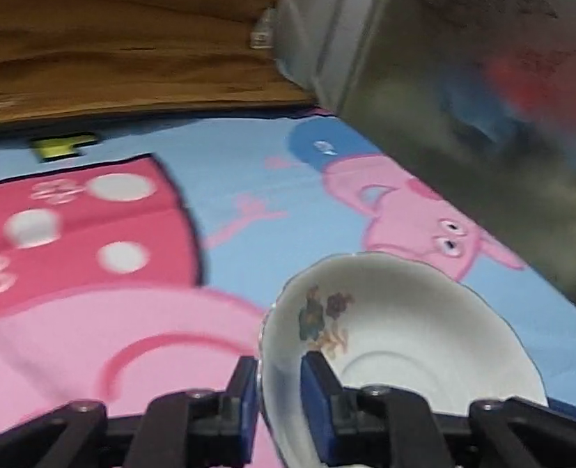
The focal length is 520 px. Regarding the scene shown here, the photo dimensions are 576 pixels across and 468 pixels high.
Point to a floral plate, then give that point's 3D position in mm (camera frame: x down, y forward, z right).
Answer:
(405,340), at (39, 183, 43)

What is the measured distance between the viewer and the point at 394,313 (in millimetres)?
186

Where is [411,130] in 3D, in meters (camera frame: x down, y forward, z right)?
(-0.122, 0.590, 0.145)

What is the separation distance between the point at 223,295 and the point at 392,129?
41.0 centimetres

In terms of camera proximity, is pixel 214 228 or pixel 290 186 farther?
pixel 290 186

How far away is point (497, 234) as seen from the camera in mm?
543

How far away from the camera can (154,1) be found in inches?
17.79

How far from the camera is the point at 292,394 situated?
0.485ft

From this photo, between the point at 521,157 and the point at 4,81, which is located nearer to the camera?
the point at 4,81

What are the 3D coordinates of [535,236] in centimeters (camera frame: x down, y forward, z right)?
(0.2, 50.6, 26.3)

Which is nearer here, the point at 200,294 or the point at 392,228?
the point at 200,294

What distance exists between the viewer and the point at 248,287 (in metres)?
0.273

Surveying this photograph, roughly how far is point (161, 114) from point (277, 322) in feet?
0.981

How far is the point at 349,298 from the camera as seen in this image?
0.181 m

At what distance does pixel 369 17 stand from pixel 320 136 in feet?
0.723

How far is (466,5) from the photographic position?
486mm

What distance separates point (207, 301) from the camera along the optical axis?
0.845 feet

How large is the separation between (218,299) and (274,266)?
0.045m
